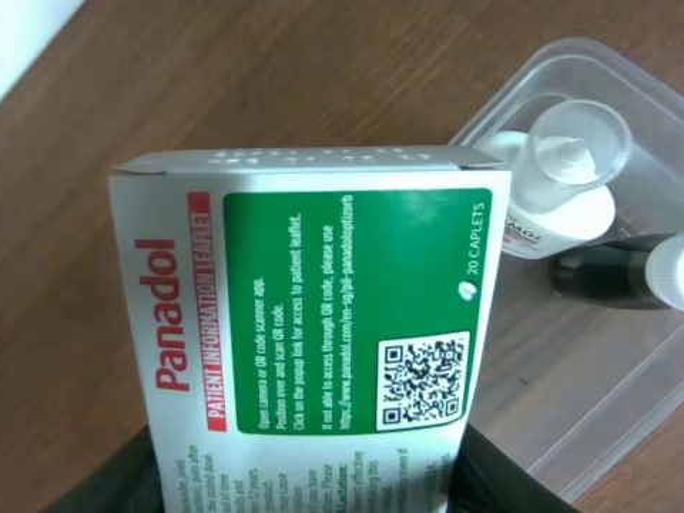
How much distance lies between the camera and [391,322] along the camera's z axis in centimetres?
6.2

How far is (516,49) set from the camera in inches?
11.73

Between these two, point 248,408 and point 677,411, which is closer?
point 248,408

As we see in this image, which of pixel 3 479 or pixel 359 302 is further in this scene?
pixel 3 479

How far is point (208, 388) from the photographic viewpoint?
63 mm

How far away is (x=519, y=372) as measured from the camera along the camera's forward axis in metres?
0.287

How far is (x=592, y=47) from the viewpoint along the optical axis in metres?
0.291

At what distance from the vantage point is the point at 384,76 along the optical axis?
31.1 centimetres

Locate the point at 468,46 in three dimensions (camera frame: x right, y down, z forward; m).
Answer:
(0.081, -0.135, 0.303)

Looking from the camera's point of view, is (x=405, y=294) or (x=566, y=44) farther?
(x=566, y=44)

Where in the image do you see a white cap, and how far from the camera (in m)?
(667,268), 0.187 m

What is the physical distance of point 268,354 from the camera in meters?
0.062

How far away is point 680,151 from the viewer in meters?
0.280

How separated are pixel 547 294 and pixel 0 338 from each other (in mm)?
404

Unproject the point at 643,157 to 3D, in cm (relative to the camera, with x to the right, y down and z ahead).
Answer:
(17.7, -5.8, 28.3)

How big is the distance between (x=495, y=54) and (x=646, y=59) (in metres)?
0.086

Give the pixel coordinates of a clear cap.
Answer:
[556, 185]

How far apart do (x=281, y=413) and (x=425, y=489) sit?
0.027 meters

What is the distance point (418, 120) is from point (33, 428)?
0.366 m
